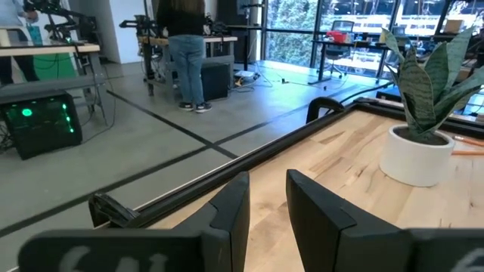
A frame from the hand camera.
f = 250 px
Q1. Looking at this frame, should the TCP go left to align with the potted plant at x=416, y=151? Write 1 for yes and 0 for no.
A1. 0

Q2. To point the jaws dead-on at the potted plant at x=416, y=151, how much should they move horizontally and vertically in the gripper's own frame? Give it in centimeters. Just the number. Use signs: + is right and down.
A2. (26.3, 9.6)

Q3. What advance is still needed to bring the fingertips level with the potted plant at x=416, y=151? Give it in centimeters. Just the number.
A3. 26.2

